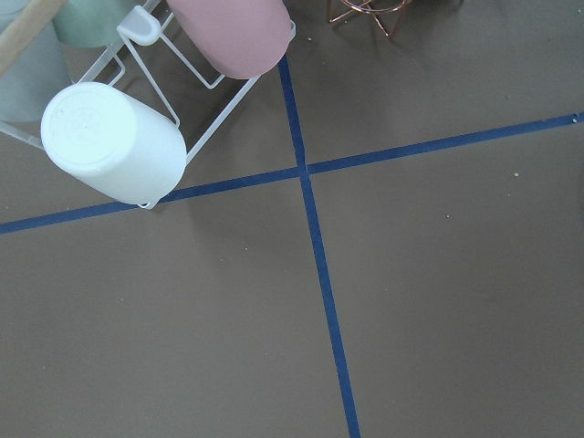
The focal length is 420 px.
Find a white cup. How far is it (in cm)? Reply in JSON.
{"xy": [102, 136], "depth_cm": 24.6}
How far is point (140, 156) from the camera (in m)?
0.262
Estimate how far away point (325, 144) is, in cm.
40.8
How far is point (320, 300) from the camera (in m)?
0.398
